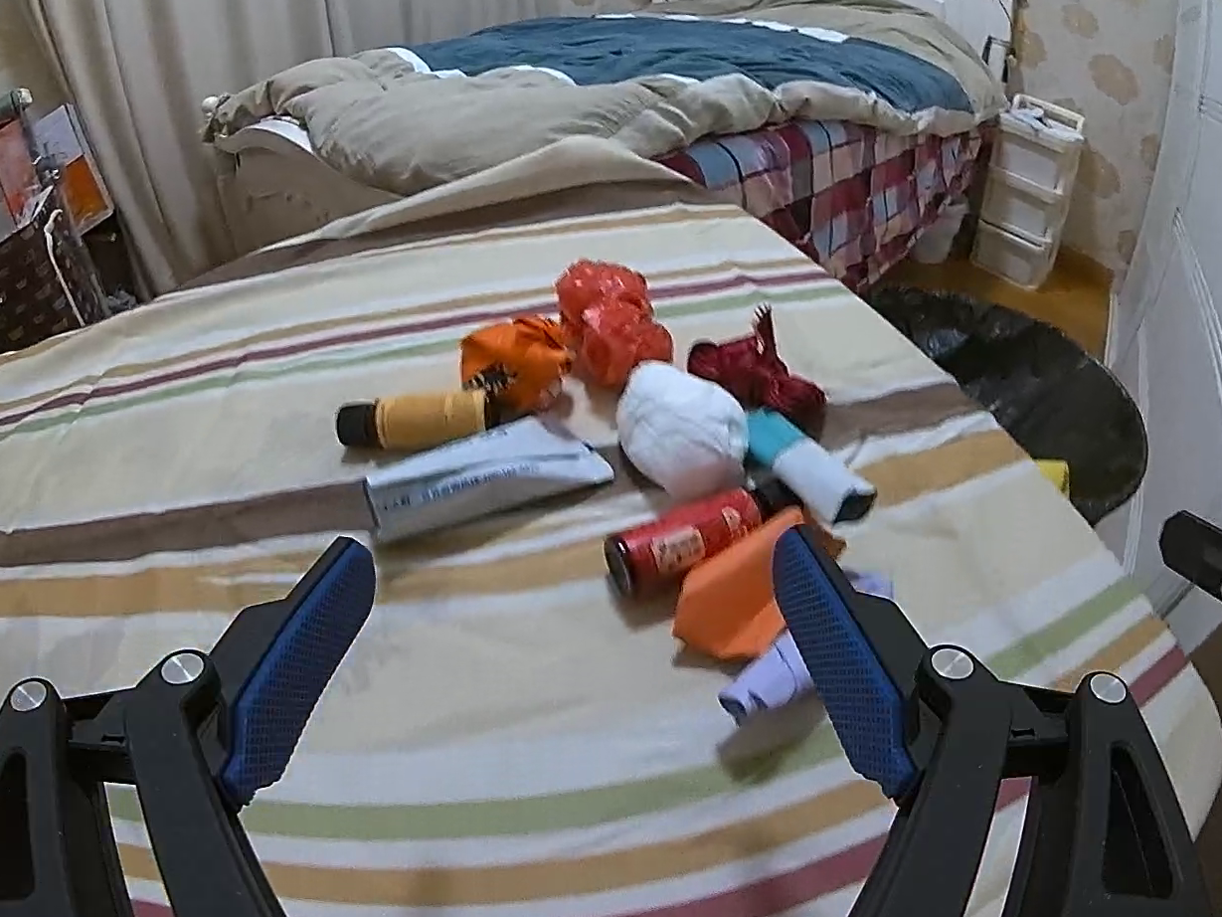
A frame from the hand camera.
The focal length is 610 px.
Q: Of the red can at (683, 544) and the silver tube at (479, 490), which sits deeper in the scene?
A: The silver tube
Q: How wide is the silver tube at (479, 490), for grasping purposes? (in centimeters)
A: Around 3.1 cm
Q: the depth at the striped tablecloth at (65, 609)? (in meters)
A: Around 0.186 m
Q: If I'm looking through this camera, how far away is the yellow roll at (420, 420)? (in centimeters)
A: Around 24.9 cm
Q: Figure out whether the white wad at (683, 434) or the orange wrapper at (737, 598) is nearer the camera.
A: The orange wrapper
